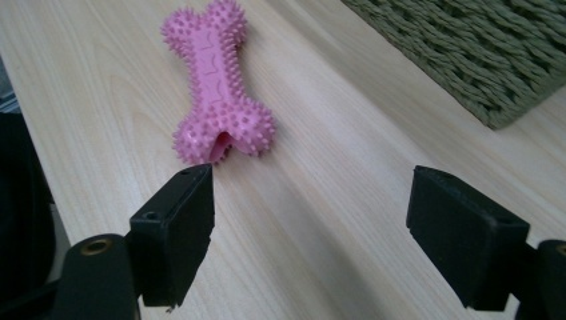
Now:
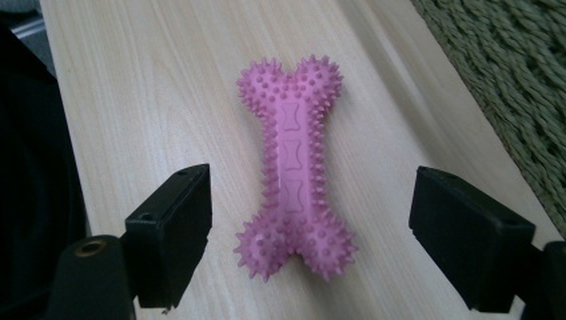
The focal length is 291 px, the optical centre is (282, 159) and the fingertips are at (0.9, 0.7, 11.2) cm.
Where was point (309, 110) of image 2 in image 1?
[219, 33]
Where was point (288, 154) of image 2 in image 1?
[206, 64]
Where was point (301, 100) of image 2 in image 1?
[211, 28]
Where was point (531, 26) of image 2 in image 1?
out of view
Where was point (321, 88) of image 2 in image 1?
[226, 17]
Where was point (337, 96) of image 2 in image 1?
[242, 25]
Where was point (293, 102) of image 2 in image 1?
[205, 30]
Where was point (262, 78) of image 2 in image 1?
[178, 19]
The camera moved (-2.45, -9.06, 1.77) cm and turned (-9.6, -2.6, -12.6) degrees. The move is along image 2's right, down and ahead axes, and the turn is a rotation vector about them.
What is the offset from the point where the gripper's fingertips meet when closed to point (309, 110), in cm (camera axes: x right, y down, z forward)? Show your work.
In image 1: (219, 33)
Lens distortion: small
Corrected for the turn = (219, 33) rotated by (9.6, 2.6, 12.6) degrees = (264, -39)
Shift in y = -39 - 110 = -149 px
Pixels from centre = -39 - 159 = -198 px
Depth = (focal length * move down - pixels from centre * move ahead) / shift = (291 * (-9.06) - (-198) * 1.77) / (-149) = (-2636.46 - (-350.46)) / (-149) = -2286 / (-149) = 15.3 cm
Right of the camera = (x - centre x) * depth / focal length = (309 - 282) * 15.3 / 291 = 1.4 cm
Down from the camera = (y - centre y) * depth / focal length = (110 - 159) * 15.3 / 291 = -2.6 cm
Offset = (right, down, depth) - fingertips = (1.4, -2.6, 15.3) - (0.9, 0.7, 11.2) = (0.5, -3.3, 4.1) cm
If I closed now, would that point be between the fingertips? no
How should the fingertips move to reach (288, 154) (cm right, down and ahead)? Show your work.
In image 1: (206, 64)
Lens distortion: small
Corrected for the turn = (206, 64) rotated by (9.6, 2.6, 12.6) degrees = (244, -6)
Shift in y = -6 - 154 = -160 px
Pixels from centre = -6 - 159 = -165 px
Depth = (focal length * move down - pixels from centre * move ahead) / shift = (291 * (-9.06) - (-165) * 1.77) / (-160) = (-2636.46 - (-292.05)) / (-160) = -2344.41 / (-160) = 14.7 cm
Right of the camera = (x - centre x) * depth / focal length = (288 - 282) * 14.7 / 291 = 0.3 cm
Down from the camera = (y - centre y) * depth / focal length = (154 - 159) * 14.7 / 291 = -0.3 cm
Offset = (right, down, depth) - fingertips = (0.3, -0.3, 14.7) - (0.9, 0.7, 11.2) = (-0.6, -1.0, 3.5) cm
If I closed now, would that point be between the fingertips? no
